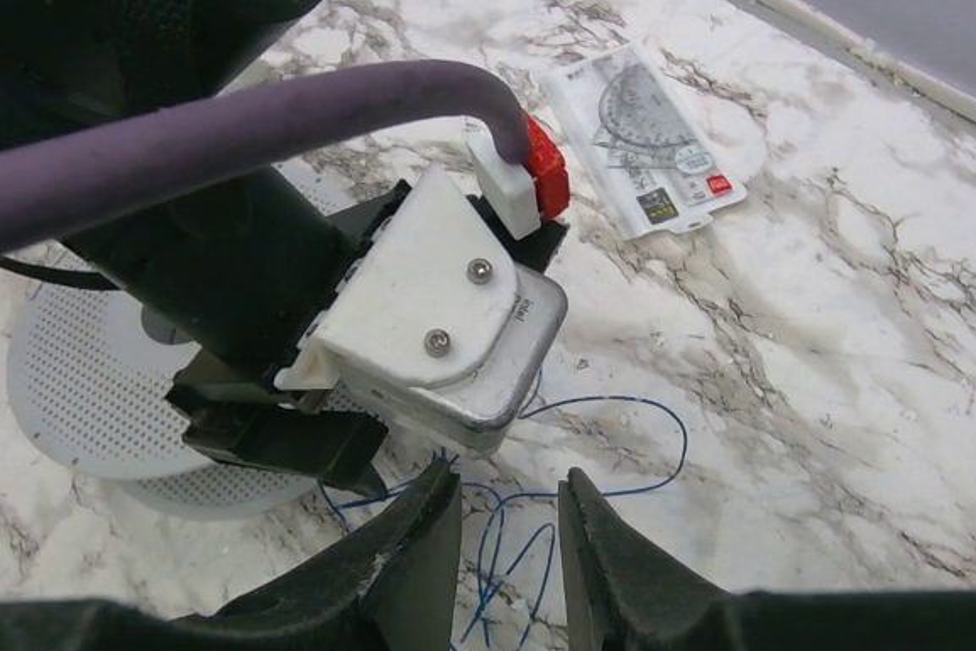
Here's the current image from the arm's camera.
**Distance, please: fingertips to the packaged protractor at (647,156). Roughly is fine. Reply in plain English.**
The distance from the fingertips to the packaged protractor at (647,156) is 34 centimetres.

